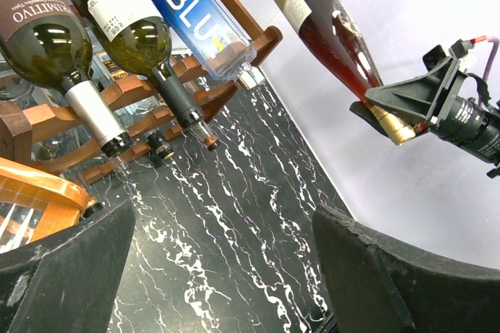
Which way should the gripper move sideways to line up with the wine bottle located at (x=128, y=26), left or right?
A: right
B: left
B
Which way across the photo must the blue bottle located at (x=215, y=41) be dragged so that it reaches the wine rack located at (x=23, y=126)? Pick right or left.
A: left
B: right
A
Is the wine rack located at (x=23, y=126) supposed to come closer to the camera or go farther from the camera to get to the blue bottle located at (x=215, y=41)?
A: farther
B: closer
A
Assuming the blue bottle located at (x=215, y=41) stays put, should the wine rack located at (x=23, y=126) be carried down or up in the picture to reach it?
A: up
B: down
A
Moving the wine rack located at (x=23, y=126) toward the wine bottle located at (x=128, y=26): up or down, as seen in the picture?
A: up
B: down
A
